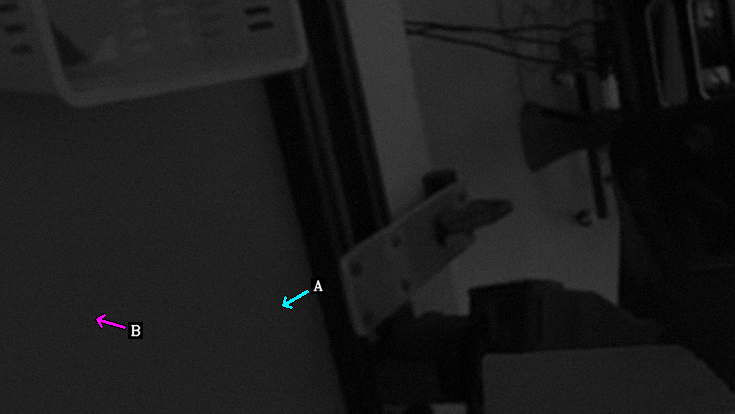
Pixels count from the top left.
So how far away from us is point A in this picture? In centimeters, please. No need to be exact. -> about 53 centimeters
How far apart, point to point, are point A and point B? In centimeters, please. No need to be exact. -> about 14 centimeters
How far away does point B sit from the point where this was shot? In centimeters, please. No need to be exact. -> about 41 centimeters
